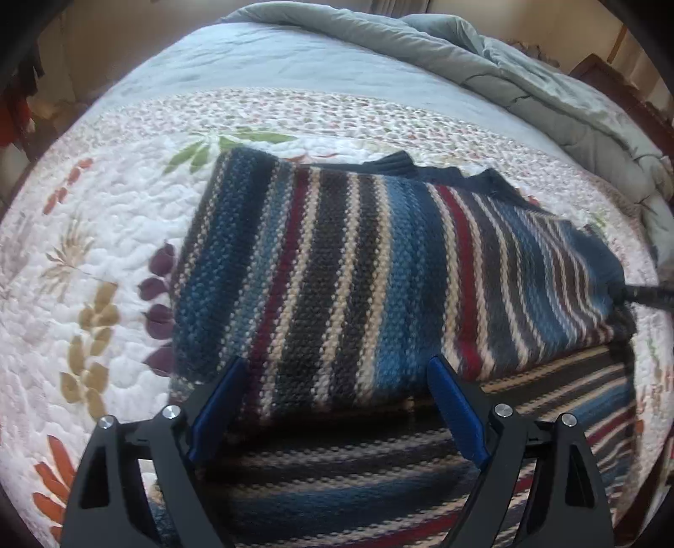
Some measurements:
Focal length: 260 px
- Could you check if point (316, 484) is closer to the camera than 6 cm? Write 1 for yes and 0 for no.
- 0
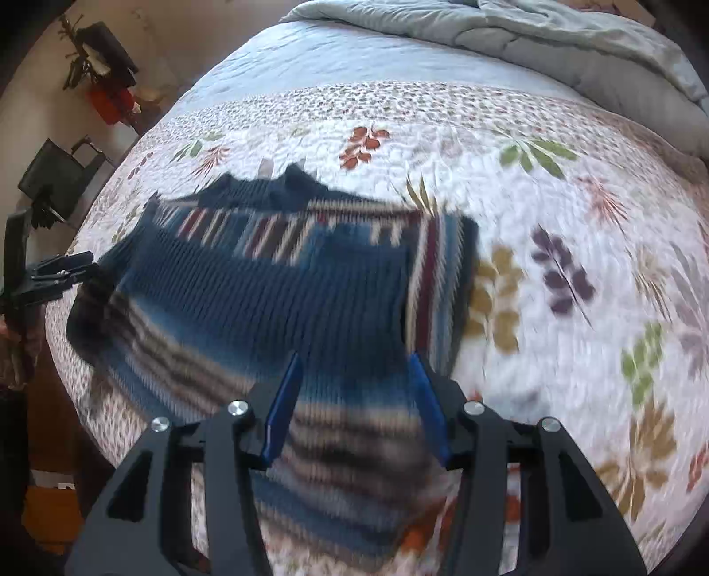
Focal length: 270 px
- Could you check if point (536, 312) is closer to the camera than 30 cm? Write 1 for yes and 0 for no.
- 1
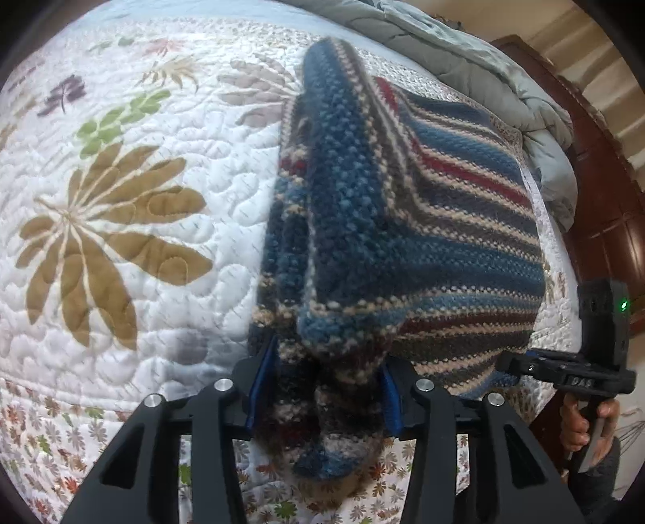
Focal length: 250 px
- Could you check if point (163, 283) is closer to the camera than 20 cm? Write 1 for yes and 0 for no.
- 1
